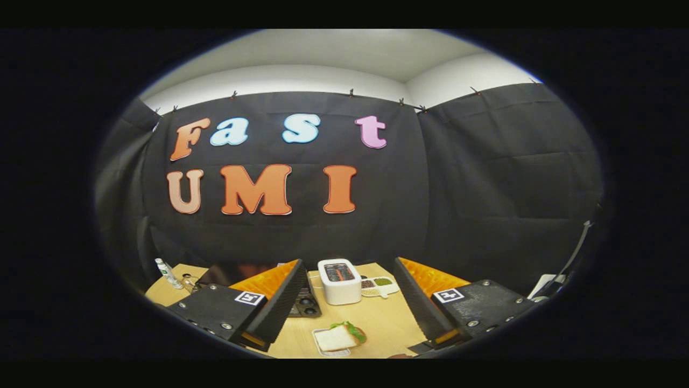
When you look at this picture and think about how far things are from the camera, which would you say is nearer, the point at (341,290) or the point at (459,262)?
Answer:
In the comparison between the point at (341,290) and the point at (459,262), the closer to the camera is the point at (341,290).
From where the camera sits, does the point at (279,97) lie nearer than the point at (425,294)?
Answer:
Nope.
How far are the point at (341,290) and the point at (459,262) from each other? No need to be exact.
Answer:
A straight line from the point at (341,290) to the point at (459,262) would be 75 cm long.
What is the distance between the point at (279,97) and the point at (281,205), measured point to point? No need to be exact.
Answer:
In the real scene, the point at (279,97) and the point at (281,205) are separated by 72 cm, point to point.
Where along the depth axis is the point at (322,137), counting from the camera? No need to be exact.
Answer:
The depth of the point at (322,137) is 87 cm.
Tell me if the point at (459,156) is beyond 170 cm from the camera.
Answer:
Nope.
